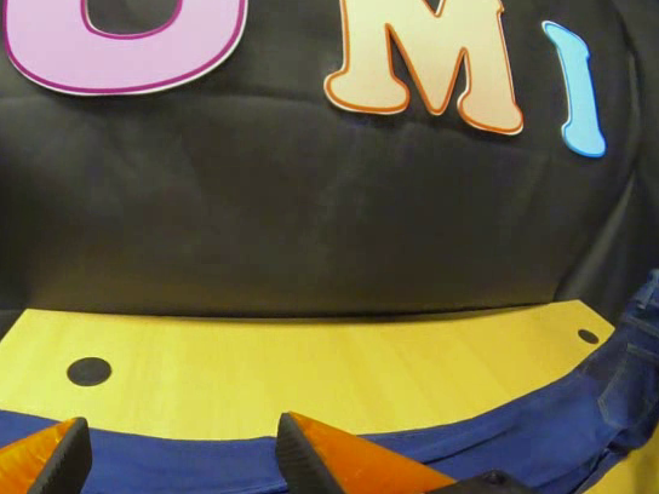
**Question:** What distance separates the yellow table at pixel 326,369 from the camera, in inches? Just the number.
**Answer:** 18.1

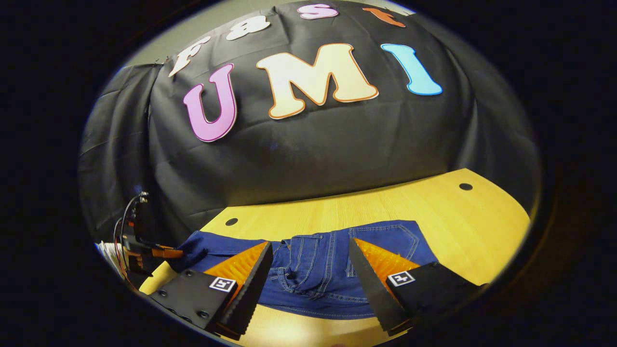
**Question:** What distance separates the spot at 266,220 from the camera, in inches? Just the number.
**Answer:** 17.8

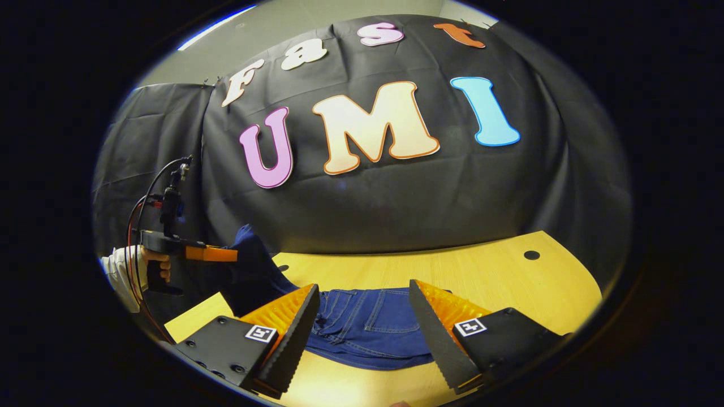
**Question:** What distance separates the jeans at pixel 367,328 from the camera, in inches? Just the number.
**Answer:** 10.1

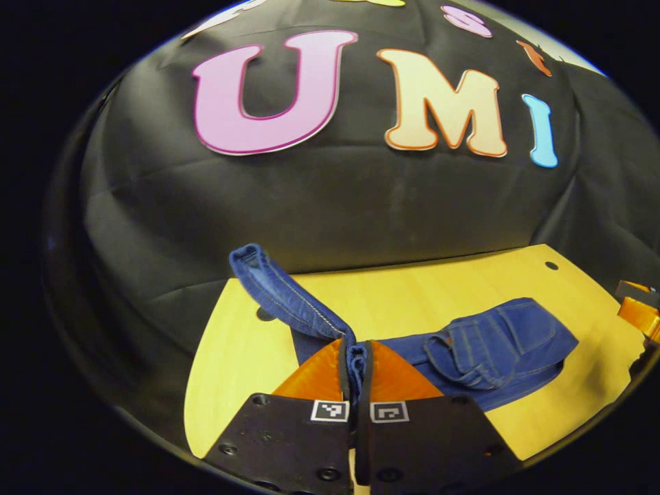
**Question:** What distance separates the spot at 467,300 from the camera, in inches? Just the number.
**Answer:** 16.1

